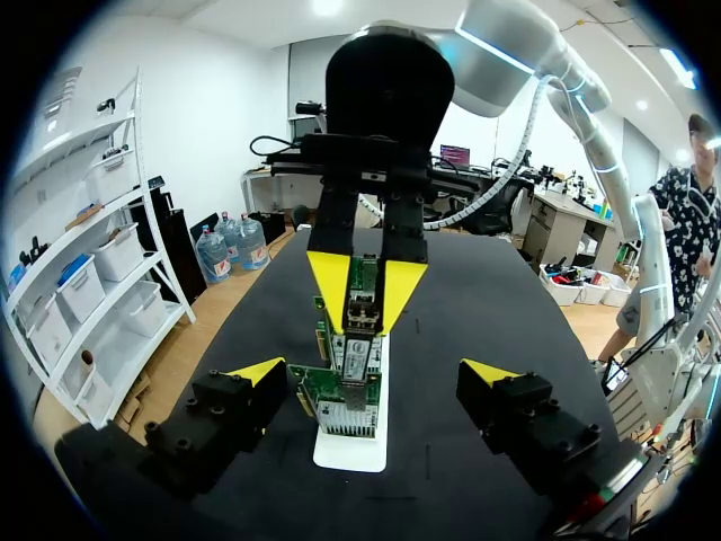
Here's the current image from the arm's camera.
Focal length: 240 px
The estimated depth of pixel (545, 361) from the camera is 30.1 centimeters.
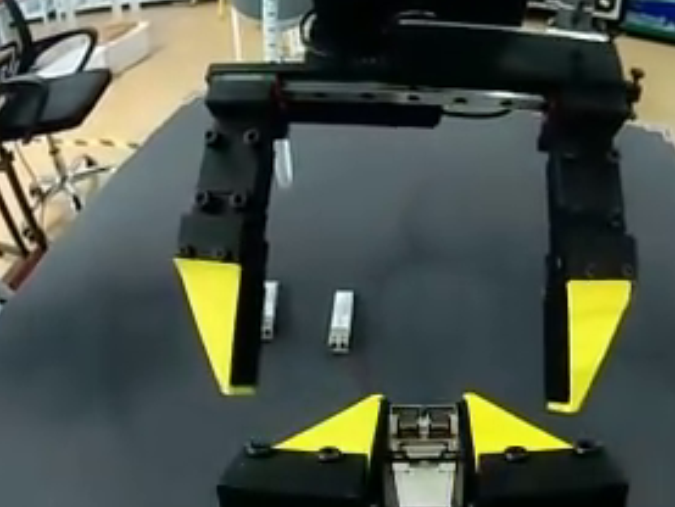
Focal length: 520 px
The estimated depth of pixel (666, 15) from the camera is 279.4 centimeters.
